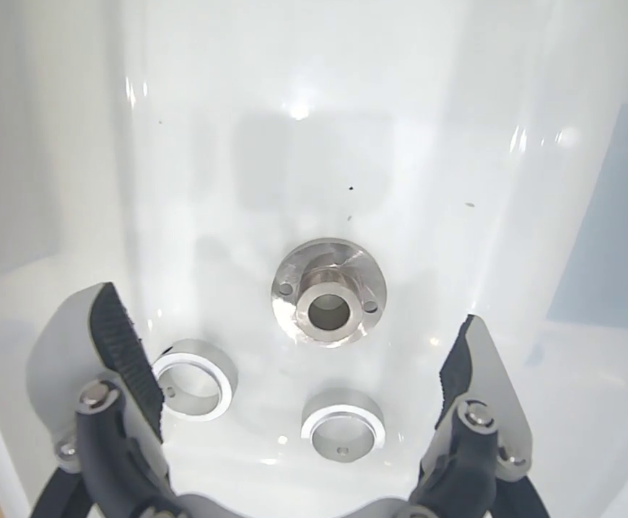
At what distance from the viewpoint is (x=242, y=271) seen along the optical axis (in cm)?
17.5

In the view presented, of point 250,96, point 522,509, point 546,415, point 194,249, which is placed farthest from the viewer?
point 546,415

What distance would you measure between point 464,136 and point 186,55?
0.121m

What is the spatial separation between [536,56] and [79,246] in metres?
0.225

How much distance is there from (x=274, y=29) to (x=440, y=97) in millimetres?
72

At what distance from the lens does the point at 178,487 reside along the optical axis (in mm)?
226

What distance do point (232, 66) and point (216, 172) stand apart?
1.70 inches

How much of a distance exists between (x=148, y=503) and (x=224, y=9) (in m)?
0.169

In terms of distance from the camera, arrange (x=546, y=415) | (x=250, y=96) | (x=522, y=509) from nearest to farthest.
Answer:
(x=522, y=509) < (x=250, y=96) < (x=546, y=415)

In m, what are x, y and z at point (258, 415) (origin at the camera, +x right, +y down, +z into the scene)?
(-0.034, 0.097, 0.203)

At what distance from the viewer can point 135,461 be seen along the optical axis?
6.6 centimetres

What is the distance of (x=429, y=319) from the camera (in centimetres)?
17.9

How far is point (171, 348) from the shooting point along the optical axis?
0.182 meters

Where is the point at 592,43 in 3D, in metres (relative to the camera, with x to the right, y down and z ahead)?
(0.108, -0.084, 0.141)

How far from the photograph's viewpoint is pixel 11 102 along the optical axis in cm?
15.2

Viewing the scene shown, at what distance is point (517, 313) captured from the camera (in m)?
0.176

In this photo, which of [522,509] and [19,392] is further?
[19,392]

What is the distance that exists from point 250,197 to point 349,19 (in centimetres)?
8.0

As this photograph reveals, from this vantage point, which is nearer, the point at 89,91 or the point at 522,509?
the point at 522,509

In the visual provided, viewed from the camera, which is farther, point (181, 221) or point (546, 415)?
point (546, 415)

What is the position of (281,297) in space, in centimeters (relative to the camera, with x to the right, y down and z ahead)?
(-1.6, 1.9, 16.7)

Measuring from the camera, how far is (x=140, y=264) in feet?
0.579

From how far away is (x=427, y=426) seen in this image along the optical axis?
0.658ft
